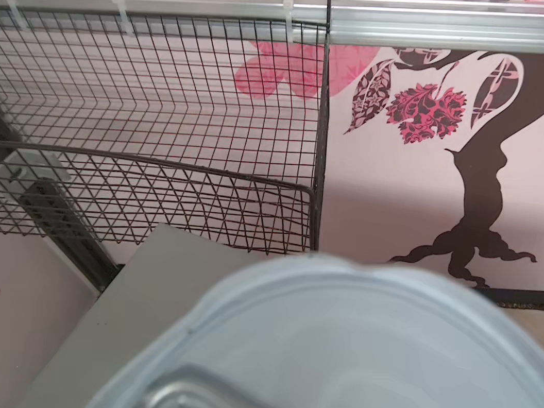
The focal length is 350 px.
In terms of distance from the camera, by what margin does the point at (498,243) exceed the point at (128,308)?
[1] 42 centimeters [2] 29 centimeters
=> 2
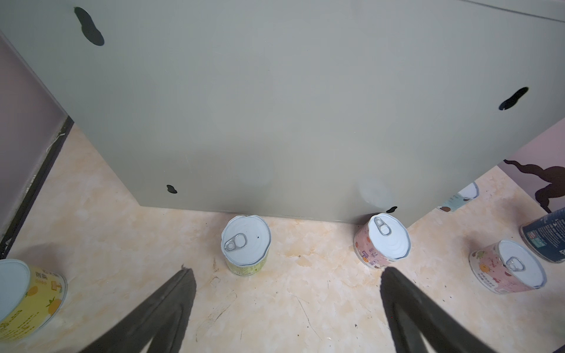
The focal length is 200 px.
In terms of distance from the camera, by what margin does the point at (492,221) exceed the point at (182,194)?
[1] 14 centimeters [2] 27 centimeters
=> 1
